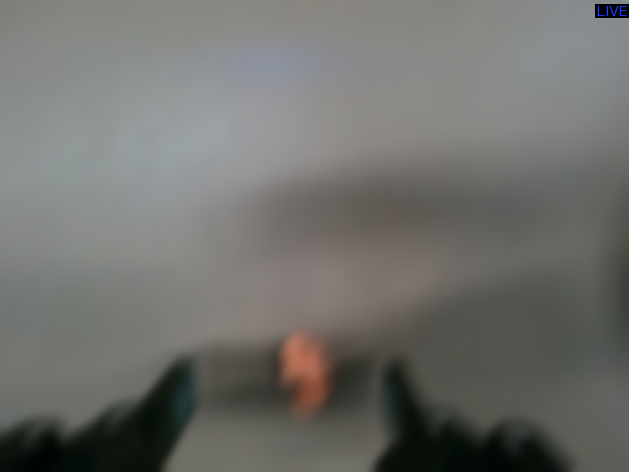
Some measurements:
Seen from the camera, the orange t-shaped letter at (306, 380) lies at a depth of 15.6 cm.
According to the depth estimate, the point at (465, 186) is 14.8 cm from the camera.
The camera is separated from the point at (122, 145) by 15.1 cm.
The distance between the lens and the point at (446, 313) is 15.7 cm.
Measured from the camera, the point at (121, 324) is 16.4 cm away.
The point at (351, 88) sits 14.4 cm from the camera.
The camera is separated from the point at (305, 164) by 14.9 cm.
